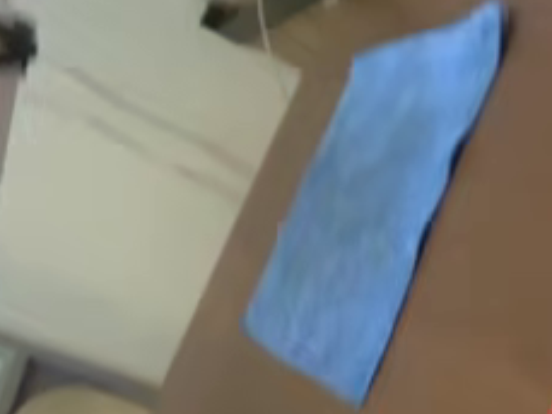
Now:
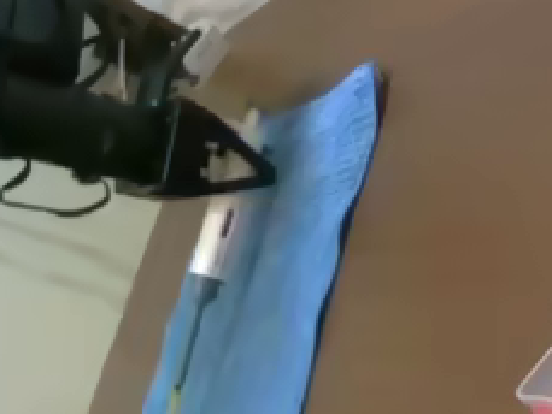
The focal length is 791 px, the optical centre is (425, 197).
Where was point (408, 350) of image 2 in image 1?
[501, 278]
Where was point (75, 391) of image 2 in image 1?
[192, 272]
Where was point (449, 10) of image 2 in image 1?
out of view
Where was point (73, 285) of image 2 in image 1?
[196, 178]
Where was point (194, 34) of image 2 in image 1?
out of view
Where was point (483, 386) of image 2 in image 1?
out of view
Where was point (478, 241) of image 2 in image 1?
out of view
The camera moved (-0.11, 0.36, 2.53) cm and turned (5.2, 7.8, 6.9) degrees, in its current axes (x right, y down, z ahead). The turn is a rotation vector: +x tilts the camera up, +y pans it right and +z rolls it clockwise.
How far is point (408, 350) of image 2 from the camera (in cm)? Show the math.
Match in image 1: (501, 278)
Lens distortion: small
Without the rotation = (501, 278) rotated by (-5.2, -7.8, -6.9) degrees = (407, 347)
Disparity in y = 347 - 350 = -3 px, too small to triangulate
Depth: about 42.1 cm
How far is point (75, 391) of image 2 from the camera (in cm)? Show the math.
Match in image 1: (192, 272)
Lens distortion: small
Without the rotation = (192, 272) rotated by (-5.2, -7.8, -6.9) degrees = (81, 387)
Disparity in x = 81 - 75 = 6 px, too small to triangulate
Depth: about 165.8 cm
